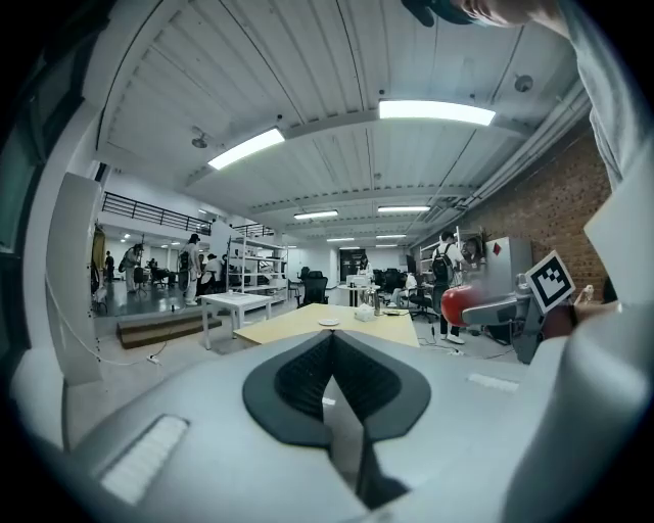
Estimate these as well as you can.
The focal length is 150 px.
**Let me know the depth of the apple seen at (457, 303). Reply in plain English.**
In this image, the depth of the apple seen at (457, 303) is roughly 0.21 m.

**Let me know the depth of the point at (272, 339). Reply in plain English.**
In this image, the depth of the point at (272, 339) is roughly 0.74 m.

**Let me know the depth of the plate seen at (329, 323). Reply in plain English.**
In this image, the depth of the plate seen at (329, 323) is roughly 1.01 m.

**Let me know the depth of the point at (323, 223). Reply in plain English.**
In this image, the depth of the point at (323, 223) is roughly 5.14 m.

